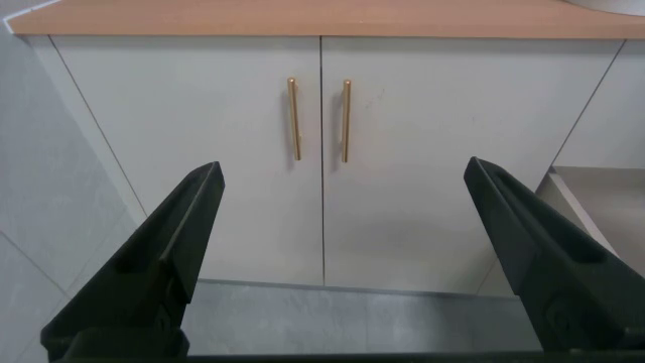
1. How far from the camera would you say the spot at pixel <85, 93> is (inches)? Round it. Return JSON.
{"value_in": 20}
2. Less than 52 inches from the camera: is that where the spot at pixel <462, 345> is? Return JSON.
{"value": true}
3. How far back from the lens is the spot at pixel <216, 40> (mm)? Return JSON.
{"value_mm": 435}
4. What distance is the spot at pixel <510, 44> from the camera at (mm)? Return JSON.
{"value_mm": 410}
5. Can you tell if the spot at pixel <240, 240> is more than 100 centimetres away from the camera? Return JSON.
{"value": false}
